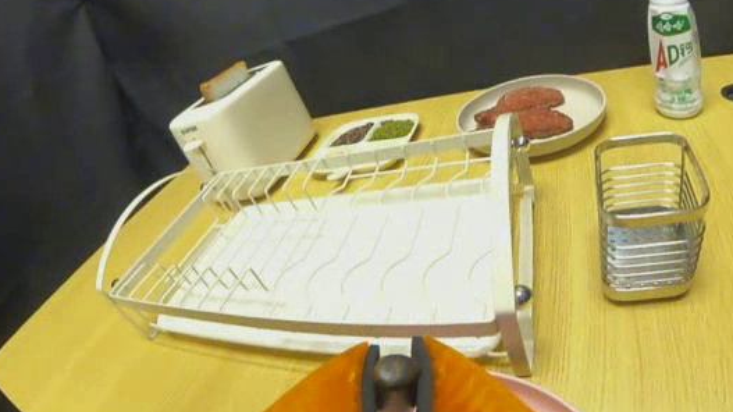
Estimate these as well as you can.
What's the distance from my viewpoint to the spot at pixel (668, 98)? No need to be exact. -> 17 in.
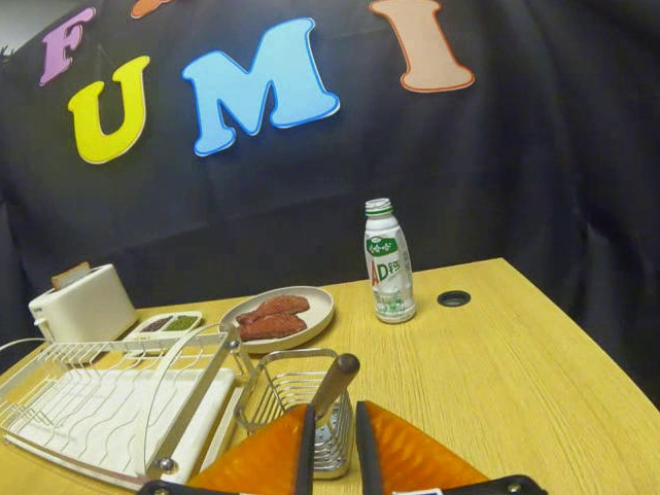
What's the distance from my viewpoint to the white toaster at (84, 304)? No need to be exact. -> 20 in.
